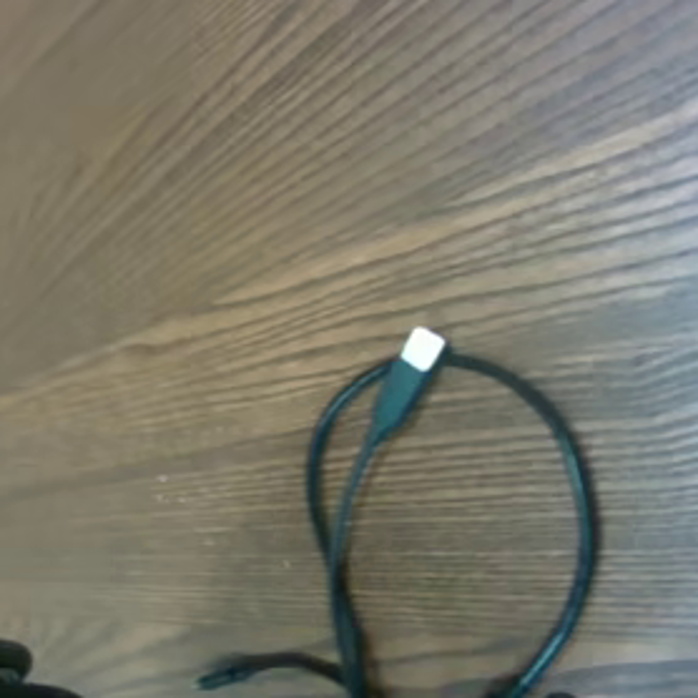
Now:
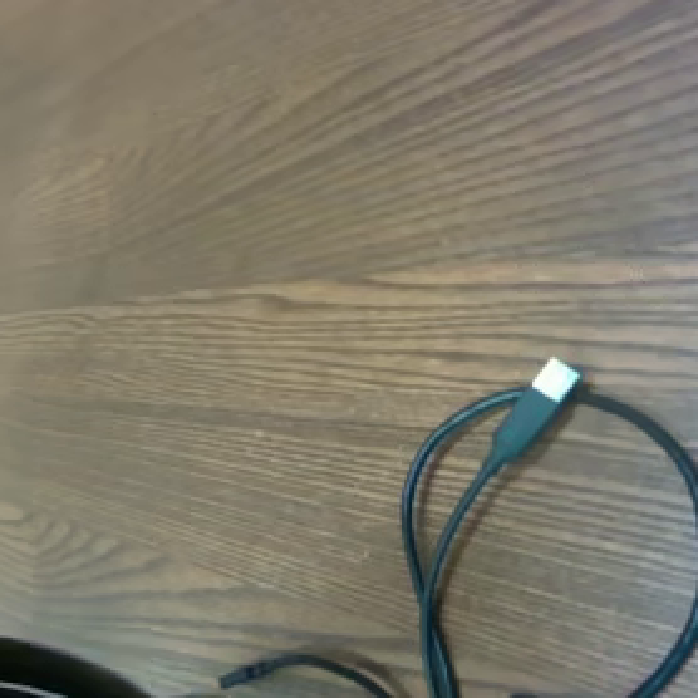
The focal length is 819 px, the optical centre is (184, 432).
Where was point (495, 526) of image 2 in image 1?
[387, 502]
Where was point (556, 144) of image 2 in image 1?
[333, 135]
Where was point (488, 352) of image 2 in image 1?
[335, 342]
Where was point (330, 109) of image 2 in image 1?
[137, 157]
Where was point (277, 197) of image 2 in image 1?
[116, 251]
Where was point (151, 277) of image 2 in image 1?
[29, 358]
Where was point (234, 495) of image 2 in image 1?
[158, 544]
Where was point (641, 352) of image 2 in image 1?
[459, 304]
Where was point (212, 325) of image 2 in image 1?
[93, 387]
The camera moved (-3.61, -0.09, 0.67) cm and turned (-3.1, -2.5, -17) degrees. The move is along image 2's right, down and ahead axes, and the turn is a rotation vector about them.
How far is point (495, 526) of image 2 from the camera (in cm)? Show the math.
In image 1: (387, 502)
Lens distortion: small
Without the rotation = (387, 502) rotated by (3.1, 2.5, 17) degrees = (401, 521)
Disparity in x = 401 - 495 = -94 px
Pixels from centre = 401 - 184 = 217 px
Depth = (focal length × move right - pixels from centre × move ahead) / disparity = (819 × (-3.61) - 217 × 0.67) / (-94) = (-2956.59 - 145.39) / (-94) = -3101.98 / (-94) = 33.0 cm
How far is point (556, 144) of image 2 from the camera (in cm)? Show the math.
In image 1: (333, 135)
Lens distortion: small
Without the rotation = (333, 135) rotated by (3.1, 2.5, 17) degrees = (463, 145)
Disparity in x = 463 - 556 = -93 px
Pixels from centre = 463 - 184 = 279 px
Depth = (focal length × move right - pixels from centre × move ahead) / disparity = (819 × (-3.61) - 279 × 0.67) / (-93) = (-2956.59 - 186.93) / (-93) = -3143.52 / (-93) = 33.8 cm
